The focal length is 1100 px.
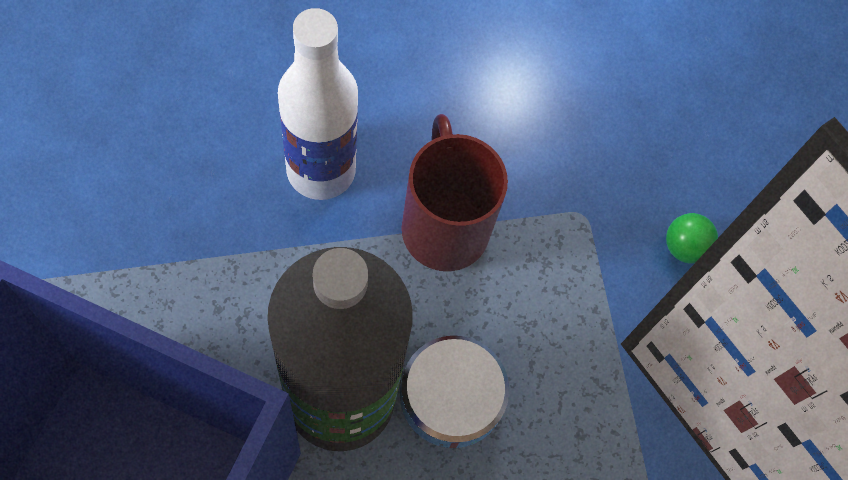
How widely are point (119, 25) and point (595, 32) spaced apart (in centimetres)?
43.3

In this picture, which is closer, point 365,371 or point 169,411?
point 365,371

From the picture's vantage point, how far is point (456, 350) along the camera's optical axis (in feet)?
2.861

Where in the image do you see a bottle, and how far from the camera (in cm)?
(340, 344), 63.1 cm

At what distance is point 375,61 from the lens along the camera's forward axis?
996mm

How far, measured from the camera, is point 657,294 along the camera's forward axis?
36.93 inches

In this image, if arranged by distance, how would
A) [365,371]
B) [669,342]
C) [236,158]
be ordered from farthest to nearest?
1. [236,158]
2. [669,342]
3. [365,371]

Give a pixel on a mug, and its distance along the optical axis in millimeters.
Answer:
(452,194), 952 millimeters

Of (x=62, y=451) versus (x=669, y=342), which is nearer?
(x=669, y=342)

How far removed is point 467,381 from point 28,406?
329 mm

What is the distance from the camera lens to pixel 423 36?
1009 millimetres

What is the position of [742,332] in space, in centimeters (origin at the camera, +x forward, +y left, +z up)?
(64.2, -18.5, -5.4)

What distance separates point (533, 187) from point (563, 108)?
8.4 cm

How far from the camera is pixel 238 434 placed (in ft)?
2.783

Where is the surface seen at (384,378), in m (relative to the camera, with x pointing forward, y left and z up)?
(0.681, 0.024, -0.085)

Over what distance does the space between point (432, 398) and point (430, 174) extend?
0.185 metres

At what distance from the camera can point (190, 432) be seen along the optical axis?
0.867 metres

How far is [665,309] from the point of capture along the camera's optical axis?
71.7 cm

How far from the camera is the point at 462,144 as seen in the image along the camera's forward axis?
86.6 centimetres
